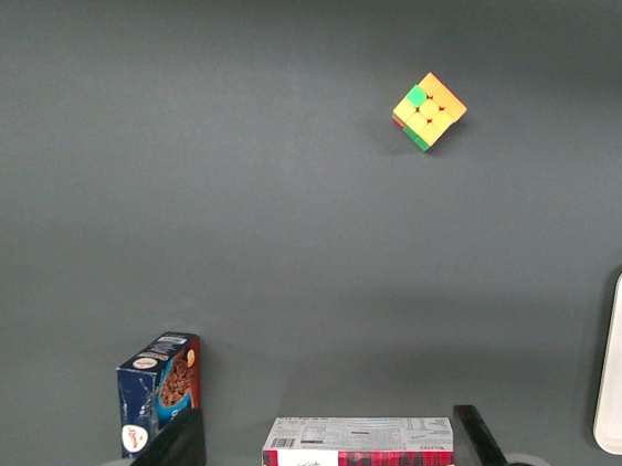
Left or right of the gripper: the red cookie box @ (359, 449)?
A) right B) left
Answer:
A
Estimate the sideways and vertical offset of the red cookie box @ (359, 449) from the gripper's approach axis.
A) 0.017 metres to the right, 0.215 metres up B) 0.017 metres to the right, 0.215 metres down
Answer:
B
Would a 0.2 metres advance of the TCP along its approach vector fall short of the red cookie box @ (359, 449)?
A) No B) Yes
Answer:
B
